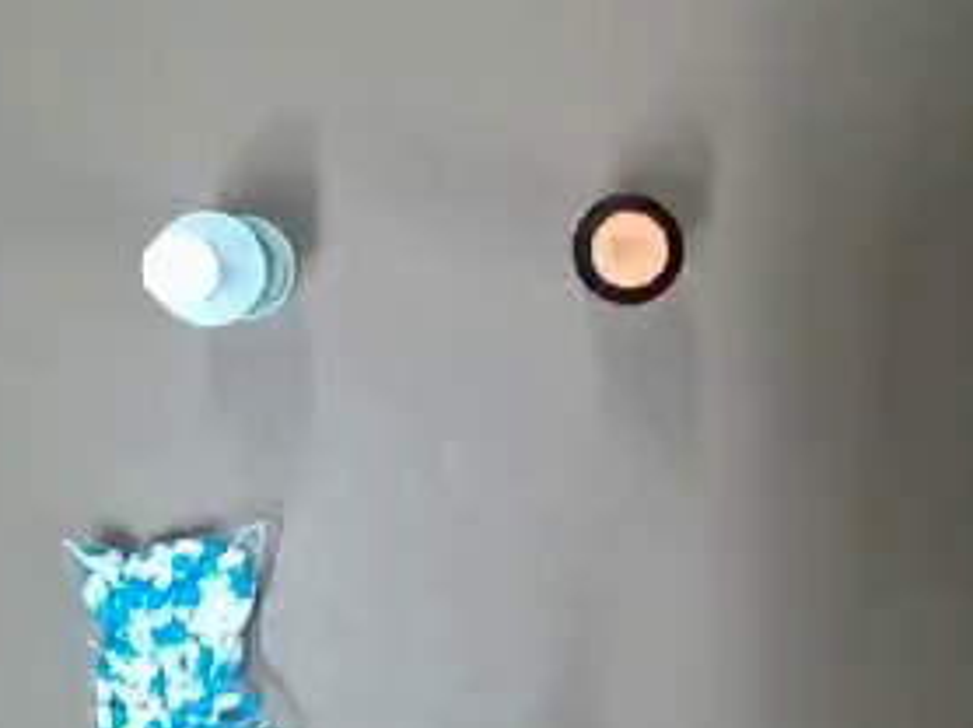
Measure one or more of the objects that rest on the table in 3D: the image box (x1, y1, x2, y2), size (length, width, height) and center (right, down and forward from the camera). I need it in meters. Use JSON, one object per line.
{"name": "white plastic bottle", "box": [140, 210, 298, 329], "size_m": [0.044, 0.039, 0.100], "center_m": [-0.104, -0.039, 0.567]}

